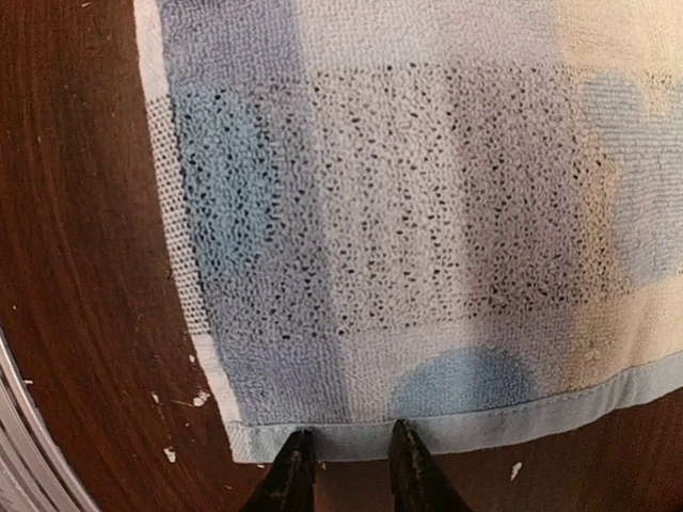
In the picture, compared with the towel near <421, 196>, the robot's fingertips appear lower.
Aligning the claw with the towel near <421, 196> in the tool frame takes 1.5 cm right and 6.7 cm up.
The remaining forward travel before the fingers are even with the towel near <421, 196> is 1.4 cm.
